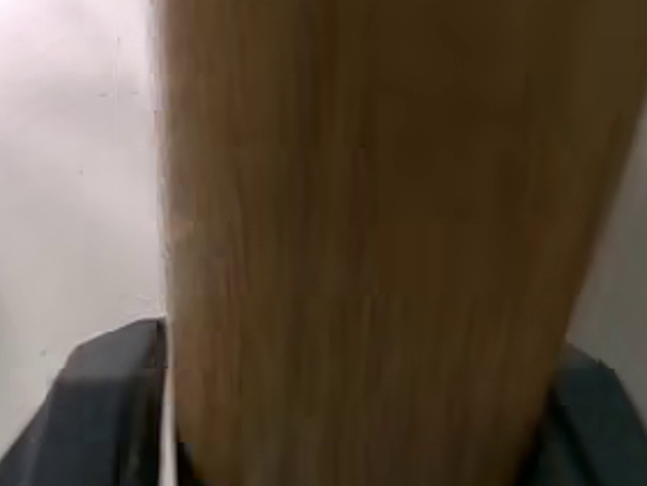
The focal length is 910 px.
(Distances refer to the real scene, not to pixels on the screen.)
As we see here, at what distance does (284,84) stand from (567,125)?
0.017 metres

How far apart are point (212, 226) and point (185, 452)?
0.084 feet

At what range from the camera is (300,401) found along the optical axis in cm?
6.7

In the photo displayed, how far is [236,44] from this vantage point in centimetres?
5.5

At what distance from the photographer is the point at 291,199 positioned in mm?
58

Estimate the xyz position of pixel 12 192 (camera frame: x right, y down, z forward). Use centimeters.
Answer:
(-7.7, -1.3, 21.7)

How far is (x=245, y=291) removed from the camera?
0.206ft

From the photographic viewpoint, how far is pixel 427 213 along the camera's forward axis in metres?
0.058

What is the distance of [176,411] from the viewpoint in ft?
0.252

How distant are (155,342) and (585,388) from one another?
0.118ft

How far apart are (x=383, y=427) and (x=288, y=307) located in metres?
0.013

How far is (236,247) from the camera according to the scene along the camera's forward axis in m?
0.061

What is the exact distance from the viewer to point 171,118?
0.061 metres

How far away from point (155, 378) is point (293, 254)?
0.073 feet

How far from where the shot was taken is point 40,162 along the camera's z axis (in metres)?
0.223

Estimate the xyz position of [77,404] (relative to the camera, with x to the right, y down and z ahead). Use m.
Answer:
(-0.019, 0.013, 0.069)

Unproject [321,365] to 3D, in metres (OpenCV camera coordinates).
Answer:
(0.000, 0.009, 0.065)
